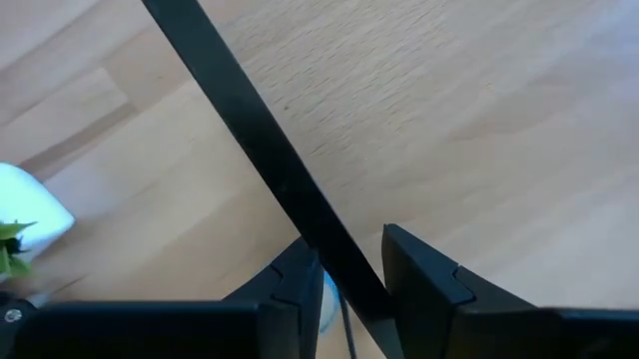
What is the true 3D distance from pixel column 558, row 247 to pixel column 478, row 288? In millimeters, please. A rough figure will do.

Roughly 318 millimeters.

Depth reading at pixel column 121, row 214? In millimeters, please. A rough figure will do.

Roughly 251 millimeters.

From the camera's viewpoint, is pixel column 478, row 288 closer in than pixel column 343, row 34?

Yes.

